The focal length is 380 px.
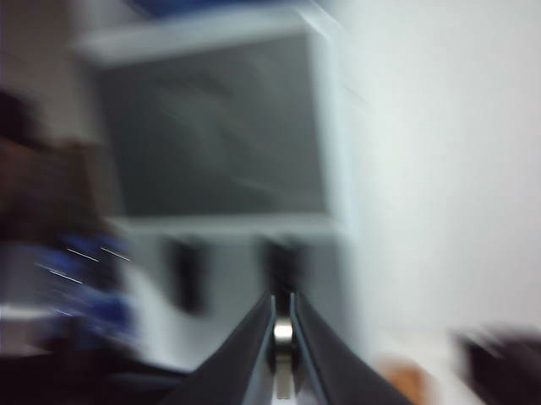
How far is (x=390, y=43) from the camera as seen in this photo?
0.510 m

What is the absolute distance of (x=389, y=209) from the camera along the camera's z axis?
1.791 ft

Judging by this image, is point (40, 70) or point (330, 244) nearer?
point (330, 244)

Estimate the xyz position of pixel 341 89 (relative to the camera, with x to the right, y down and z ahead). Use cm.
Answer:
(5.6, -9.6, 32.9)

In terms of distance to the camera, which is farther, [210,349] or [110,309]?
[110,309]

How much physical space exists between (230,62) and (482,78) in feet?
1.157

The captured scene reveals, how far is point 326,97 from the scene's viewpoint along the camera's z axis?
29.9 cm

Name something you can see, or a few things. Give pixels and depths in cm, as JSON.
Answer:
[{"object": "USB flash drive", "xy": [283, 332], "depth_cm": 9.5}]

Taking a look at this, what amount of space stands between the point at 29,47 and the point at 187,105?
2.492 meters

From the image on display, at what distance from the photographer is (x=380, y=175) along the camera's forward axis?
54.2cm

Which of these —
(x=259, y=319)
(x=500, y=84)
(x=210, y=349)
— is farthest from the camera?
(x=500, y=84)

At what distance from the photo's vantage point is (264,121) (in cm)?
31.4

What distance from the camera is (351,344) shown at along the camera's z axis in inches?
13.39

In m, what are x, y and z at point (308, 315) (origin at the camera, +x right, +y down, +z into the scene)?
(0.008, 0.026, 0.088)

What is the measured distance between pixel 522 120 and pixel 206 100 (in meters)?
0.405

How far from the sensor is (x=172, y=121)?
339mm

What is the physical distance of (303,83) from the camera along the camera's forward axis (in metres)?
0.299

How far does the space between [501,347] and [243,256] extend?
28.5 cm
